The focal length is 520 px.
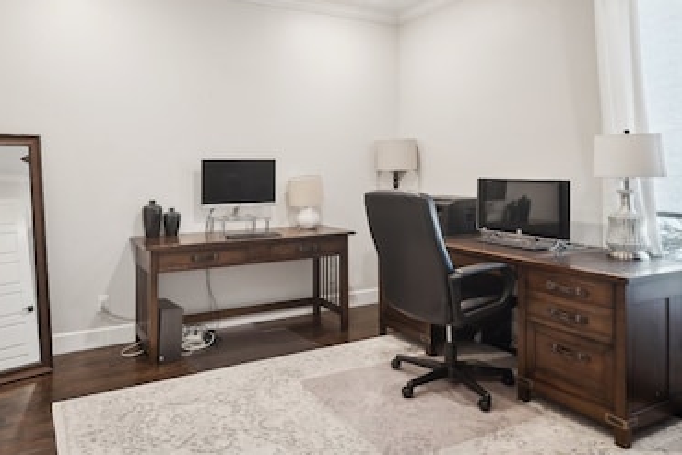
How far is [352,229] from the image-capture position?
477 centimetres

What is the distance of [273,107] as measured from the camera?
422 centimetres

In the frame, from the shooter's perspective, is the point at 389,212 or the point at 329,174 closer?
the point at 389,212

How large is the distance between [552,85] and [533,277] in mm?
1458

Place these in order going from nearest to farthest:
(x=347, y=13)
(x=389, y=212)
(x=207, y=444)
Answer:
(x=207, y=444) → (x=389, y=212) → (x=347, y=13)

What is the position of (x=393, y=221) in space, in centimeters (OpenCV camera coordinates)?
(28, -4, 294)

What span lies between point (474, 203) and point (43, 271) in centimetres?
304

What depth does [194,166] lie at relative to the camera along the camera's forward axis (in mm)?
3891

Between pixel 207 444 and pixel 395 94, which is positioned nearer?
pixel 207 444

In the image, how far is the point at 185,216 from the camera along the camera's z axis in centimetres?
388

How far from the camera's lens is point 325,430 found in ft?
8.53

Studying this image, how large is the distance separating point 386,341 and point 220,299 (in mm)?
1307

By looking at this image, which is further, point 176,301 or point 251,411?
point 176,301

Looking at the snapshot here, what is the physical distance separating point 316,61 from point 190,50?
1.13m

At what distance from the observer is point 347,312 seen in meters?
4.09

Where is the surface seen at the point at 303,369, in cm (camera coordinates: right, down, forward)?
(-26, 87, 333)

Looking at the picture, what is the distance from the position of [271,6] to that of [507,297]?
2898mm

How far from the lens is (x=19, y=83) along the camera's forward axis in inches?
124

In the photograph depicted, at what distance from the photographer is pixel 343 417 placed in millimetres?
2737

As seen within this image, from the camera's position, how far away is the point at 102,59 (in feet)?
11.3

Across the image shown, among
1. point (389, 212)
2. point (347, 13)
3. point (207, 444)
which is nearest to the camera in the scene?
point (207, 444)

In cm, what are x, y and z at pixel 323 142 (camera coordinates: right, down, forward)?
(-17, -76, 452)

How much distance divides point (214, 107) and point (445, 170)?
78.7 inches
